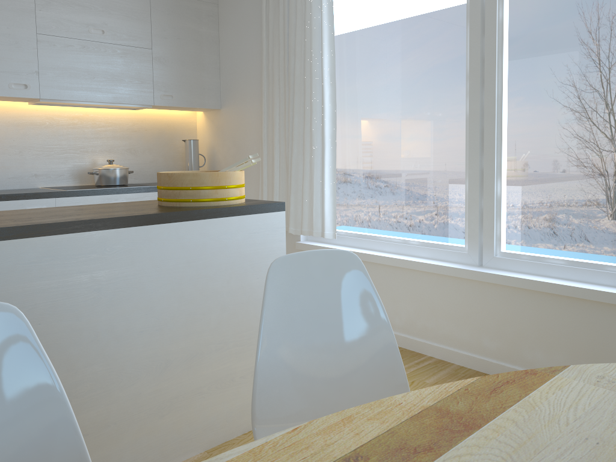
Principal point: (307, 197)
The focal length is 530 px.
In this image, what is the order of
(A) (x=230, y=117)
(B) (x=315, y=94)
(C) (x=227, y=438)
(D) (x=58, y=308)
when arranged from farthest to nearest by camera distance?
1. (A) (x=230, y=117)
2. (B) (x=315, y=94)
3. (C) (x=227, y=438)
4. (D) (x=58, y=308)

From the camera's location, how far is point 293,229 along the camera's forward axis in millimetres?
3627

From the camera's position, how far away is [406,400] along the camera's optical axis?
90 cm

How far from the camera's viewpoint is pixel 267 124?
3.89 m

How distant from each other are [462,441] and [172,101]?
3745 mm

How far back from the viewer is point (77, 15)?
3.61m

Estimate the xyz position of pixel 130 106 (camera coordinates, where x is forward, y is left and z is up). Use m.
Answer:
(3.91, 1.30, 0.67)

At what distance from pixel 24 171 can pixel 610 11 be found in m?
3.70

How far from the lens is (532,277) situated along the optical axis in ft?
8.48

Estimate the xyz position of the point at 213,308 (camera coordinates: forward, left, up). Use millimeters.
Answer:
(2084, 368, -434)

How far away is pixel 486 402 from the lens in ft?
2.93

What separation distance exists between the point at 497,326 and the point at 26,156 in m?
3.30

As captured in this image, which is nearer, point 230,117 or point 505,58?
point 505,58

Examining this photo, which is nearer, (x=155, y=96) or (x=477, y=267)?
(x=477, y=267)

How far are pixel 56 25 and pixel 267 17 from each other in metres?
1.41

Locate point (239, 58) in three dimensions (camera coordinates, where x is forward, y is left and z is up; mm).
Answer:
(4189, 537, 1096)

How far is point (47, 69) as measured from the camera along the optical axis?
3.49 m

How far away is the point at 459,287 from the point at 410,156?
81 cm

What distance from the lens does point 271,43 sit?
3809 millimetres

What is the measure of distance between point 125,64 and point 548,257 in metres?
3.06

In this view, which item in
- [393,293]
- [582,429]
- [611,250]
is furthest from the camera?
[393,293]

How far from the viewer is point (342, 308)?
4.55 feet

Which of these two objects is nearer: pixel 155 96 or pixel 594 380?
pixel 594 380
